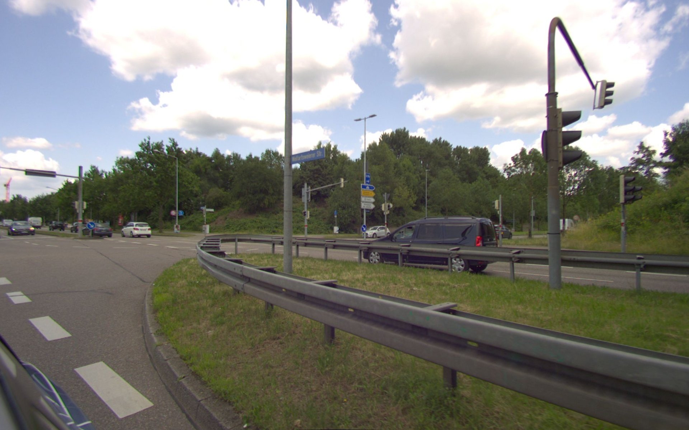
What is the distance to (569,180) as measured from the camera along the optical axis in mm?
36474

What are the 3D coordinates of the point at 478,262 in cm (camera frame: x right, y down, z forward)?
(381, 131, 980)

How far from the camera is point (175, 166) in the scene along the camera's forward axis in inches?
1854

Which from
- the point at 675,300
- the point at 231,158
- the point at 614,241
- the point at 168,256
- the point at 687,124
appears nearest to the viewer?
the point at 675,300

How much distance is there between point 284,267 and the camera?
9.18 m

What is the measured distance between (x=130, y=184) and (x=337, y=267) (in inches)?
1802

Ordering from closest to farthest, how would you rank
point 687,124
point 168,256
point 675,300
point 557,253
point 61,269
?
1. point 675,300
2. point 557,253
3. point 61,269
4. point 168,256
5. point 687,124

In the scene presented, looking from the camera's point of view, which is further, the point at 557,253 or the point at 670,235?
the point at 670,235

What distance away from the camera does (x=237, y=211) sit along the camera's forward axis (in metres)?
57.2

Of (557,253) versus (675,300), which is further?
(557,253)

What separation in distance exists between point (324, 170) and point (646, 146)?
42608 millimetres

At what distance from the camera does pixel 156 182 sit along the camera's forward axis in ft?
149

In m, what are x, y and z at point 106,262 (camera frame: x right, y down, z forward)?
(-8.61, 1.77, 13.26)

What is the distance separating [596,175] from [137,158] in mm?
54385

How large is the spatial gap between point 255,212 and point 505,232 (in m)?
48.7

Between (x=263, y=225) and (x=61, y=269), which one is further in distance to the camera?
(x=263, y=225)

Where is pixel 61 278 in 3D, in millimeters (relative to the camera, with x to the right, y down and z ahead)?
(-7541, 1719, 9712)

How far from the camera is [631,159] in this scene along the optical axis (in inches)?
1219

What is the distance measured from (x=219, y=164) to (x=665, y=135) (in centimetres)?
6265

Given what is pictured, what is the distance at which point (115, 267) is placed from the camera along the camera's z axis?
11.9 metres

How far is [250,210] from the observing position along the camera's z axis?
2120 inches

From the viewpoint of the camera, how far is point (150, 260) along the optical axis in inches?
546

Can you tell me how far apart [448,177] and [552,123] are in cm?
5634
